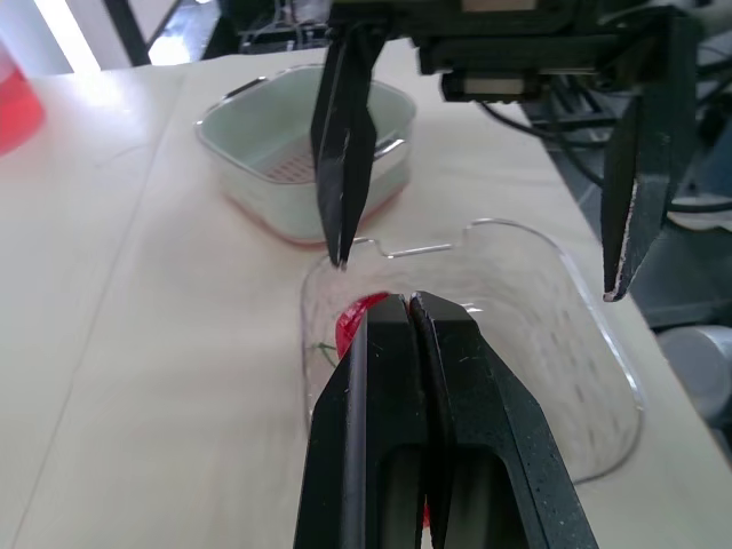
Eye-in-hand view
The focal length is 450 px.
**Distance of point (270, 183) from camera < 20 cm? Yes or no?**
No

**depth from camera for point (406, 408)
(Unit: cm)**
6.1 cm or so.

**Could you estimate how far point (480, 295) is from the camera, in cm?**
It's 31.6 cm away.

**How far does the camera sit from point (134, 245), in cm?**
The depth is 37.9 cm.

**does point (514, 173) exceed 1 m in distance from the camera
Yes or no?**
No

